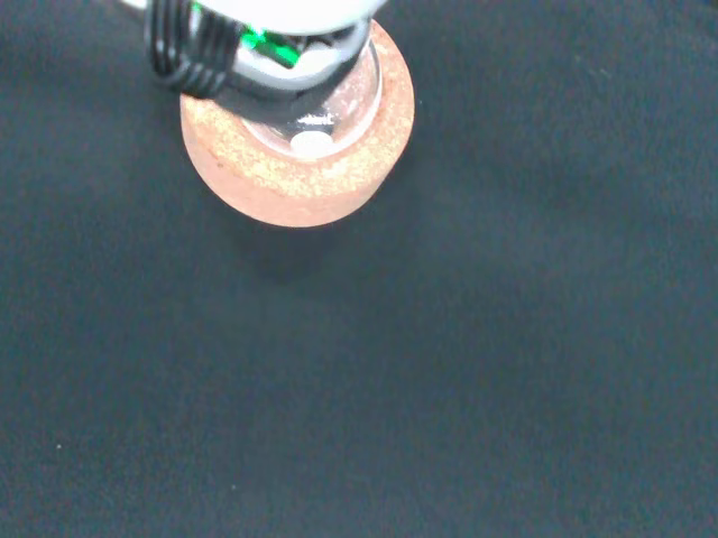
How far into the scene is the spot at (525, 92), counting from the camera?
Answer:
It's about 28.5 centimeters away.
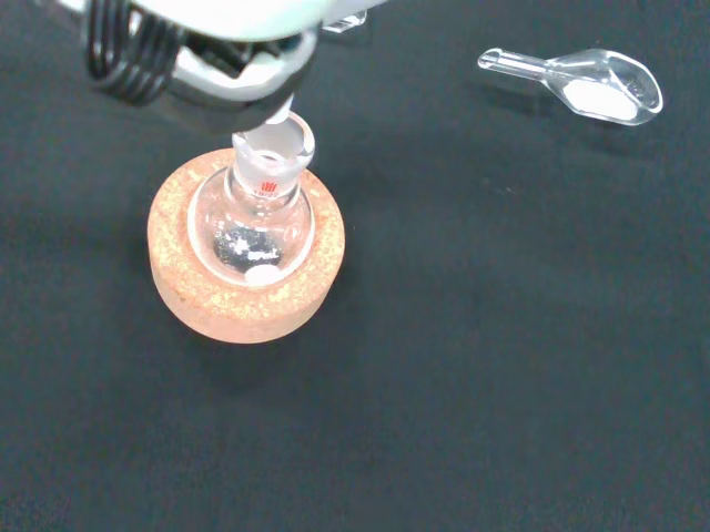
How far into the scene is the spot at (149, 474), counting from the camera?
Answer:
It's about 25.5 centimeters away.
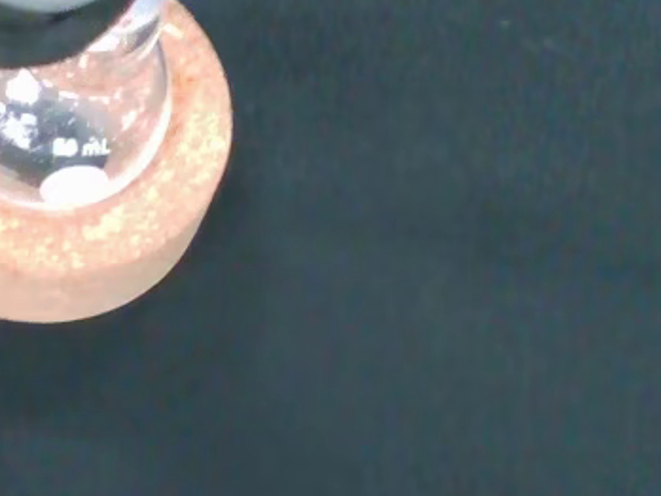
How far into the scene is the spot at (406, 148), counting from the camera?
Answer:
It's about 29.1 centimeters away.
